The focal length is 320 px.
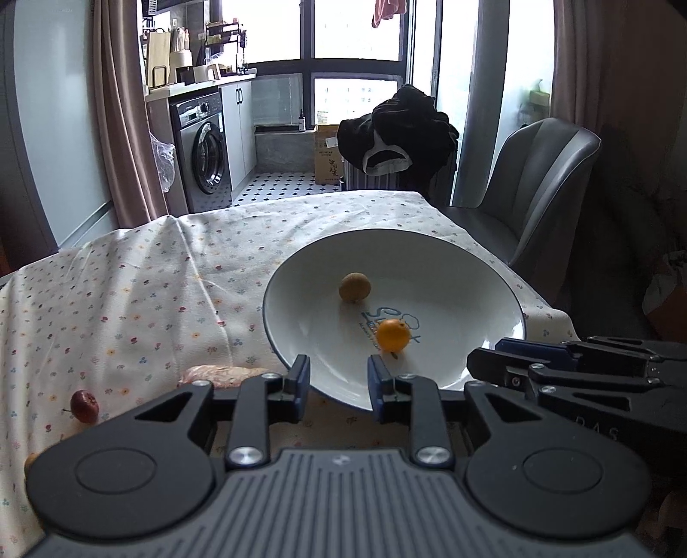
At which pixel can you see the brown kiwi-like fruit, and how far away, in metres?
(354, 286), 0.275 metres

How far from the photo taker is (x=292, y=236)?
0.379m

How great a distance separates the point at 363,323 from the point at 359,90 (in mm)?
2631

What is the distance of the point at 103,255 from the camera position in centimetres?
35.1

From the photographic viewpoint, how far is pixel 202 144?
150.2cm

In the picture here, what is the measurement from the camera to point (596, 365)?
135 millimetres

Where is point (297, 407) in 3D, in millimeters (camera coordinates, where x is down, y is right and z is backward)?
(39, -14, -98)

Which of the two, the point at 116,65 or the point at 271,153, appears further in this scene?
the point at 271,153

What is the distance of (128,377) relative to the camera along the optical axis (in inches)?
8.34

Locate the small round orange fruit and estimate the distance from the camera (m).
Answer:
(393, 335), 0.231 m

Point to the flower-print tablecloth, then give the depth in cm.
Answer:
[129, 292], 29.0 cm

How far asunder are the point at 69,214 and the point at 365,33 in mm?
2411

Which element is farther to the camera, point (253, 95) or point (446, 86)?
point (253, 95)

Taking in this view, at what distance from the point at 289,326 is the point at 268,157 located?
2.643 m

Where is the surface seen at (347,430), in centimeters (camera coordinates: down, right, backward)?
(9.3, 0.5, -19.2)

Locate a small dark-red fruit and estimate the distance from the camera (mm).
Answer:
[85, 406], 167 mm

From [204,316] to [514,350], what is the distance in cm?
24.7

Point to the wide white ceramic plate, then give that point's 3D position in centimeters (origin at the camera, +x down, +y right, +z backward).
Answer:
(451,266), at (-1.9, 10.7, -29.3)

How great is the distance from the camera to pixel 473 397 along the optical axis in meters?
0.082

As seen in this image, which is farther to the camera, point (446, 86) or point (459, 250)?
point (446, 86)

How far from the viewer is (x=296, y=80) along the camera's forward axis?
2.224 m

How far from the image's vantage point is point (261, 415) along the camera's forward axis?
0.249 feet
